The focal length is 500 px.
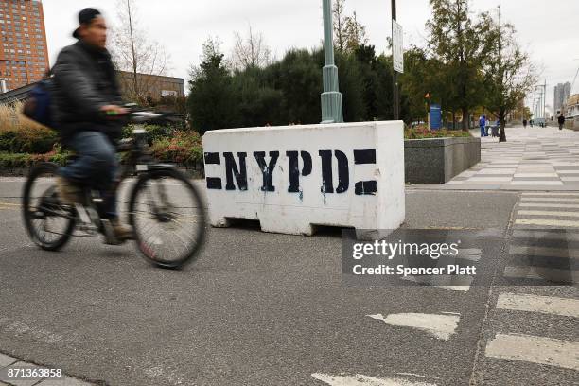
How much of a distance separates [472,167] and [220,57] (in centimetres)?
1562

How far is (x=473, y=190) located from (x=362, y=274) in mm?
5382

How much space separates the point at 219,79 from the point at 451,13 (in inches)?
472

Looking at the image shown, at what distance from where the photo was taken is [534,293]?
3.45 meters

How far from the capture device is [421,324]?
2992 millimetres

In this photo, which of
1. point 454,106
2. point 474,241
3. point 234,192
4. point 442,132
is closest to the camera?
point 474,241

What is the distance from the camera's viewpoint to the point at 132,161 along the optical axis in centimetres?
411

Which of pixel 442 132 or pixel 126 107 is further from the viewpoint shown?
pixel 442 132

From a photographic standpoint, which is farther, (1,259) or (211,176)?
(211,176)

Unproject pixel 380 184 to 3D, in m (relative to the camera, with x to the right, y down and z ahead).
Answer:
(0.91, -0.09, 5.02)

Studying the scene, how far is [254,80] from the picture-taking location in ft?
76.7

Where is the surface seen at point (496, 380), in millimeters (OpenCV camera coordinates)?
(949, 862, 2312)

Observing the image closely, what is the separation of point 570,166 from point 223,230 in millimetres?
10275

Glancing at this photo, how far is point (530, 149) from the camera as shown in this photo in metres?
20.8

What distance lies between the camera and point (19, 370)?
2584 millimetres

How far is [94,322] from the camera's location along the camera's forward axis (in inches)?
126

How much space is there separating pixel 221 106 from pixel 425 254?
1630 centimetres

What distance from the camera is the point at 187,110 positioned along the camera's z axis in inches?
836

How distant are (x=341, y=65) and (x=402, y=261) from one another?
19.6 metres

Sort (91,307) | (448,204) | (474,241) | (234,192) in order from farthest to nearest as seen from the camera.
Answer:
1. (448,204)
2. (234,192)
3. (474,241)
4. (91,307)

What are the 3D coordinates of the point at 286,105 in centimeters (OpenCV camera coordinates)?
(-15, -394, 2267)

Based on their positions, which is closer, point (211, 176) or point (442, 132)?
point (211, 176)

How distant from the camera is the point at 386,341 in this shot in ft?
9.15
